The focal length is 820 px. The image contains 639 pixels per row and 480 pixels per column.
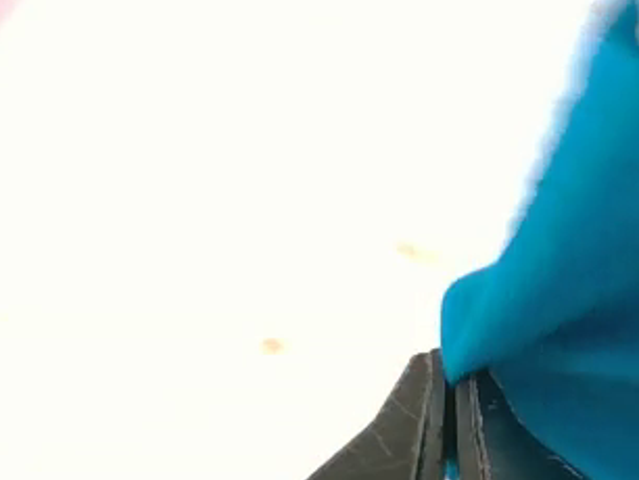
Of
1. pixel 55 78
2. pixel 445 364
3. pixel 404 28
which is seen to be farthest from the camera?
pixel 55 78

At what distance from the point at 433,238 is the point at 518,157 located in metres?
0.065

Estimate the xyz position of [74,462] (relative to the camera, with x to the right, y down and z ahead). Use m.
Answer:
(-0.170, 0.157, 0.607)

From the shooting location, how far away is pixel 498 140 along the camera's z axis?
42.1 centimetres

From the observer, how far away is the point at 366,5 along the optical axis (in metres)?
0.475

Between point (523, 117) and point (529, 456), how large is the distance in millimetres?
345

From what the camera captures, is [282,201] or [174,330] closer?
[282,201]

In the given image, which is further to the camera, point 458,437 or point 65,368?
point 65,368

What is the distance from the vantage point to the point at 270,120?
0.513 metres

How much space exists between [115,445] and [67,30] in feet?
0.973

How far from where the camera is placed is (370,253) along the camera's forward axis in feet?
1.526

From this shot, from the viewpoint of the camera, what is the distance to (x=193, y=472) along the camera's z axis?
0.539m

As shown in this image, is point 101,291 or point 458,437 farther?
point 101,291

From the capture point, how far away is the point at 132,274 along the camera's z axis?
57.9 cm

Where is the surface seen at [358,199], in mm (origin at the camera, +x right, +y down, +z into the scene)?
(23, -23, 472)

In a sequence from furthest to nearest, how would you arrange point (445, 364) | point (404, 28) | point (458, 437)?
point (404, 28) → point (445, 364) → point (458, 437)

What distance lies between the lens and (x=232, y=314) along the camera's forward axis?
0.524 meters

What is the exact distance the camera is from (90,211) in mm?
606

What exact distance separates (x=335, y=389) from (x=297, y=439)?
41 mm

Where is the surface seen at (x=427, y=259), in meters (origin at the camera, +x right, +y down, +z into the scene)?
(0.059, 0.011, 0.444)

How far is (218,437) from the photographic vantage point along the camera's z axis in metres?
0.528

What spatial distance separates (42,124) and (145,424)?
0.236 m

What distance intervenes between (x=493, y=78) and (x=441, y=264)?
102 mm
